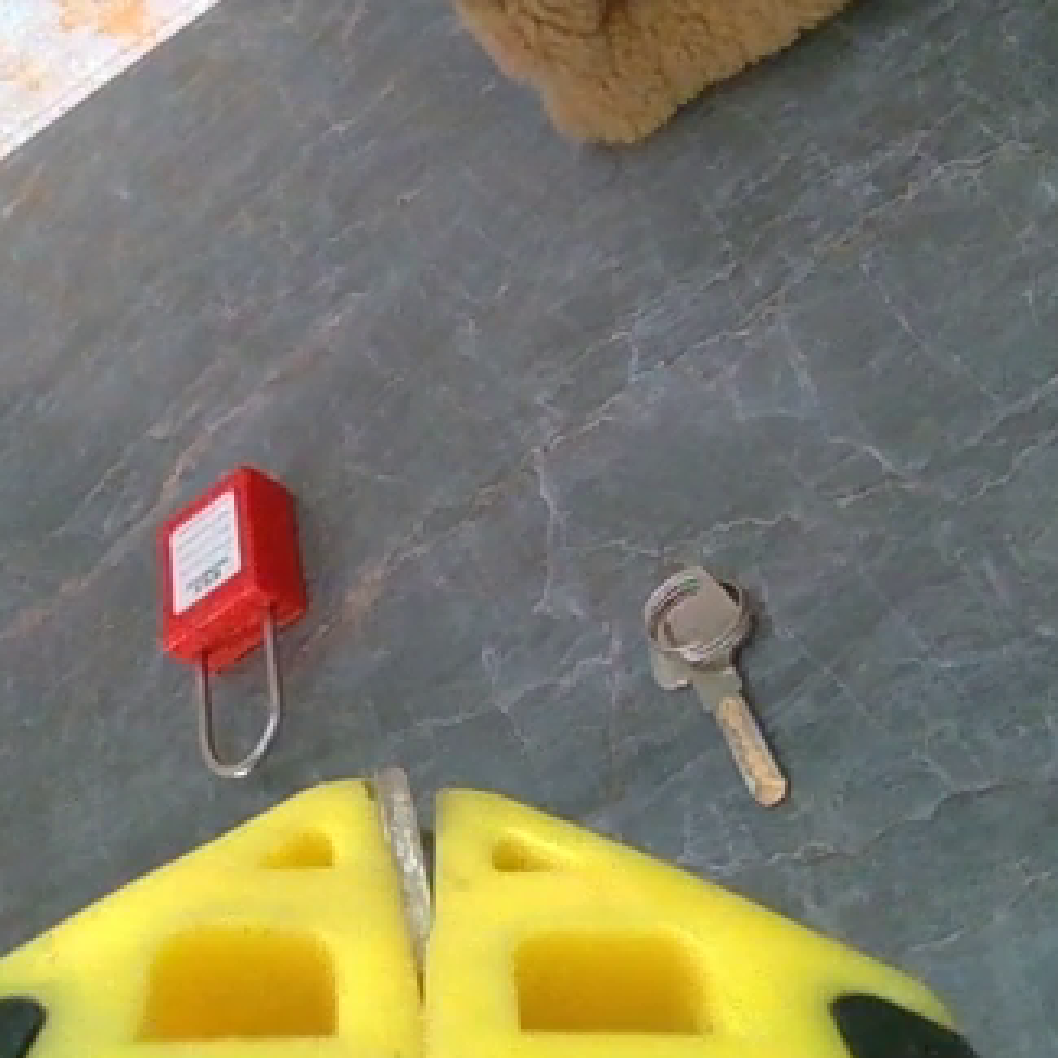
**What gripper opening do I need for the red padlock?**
4 cm

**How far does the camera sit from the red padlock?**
35 cm

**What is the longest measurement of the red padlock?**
8 cm

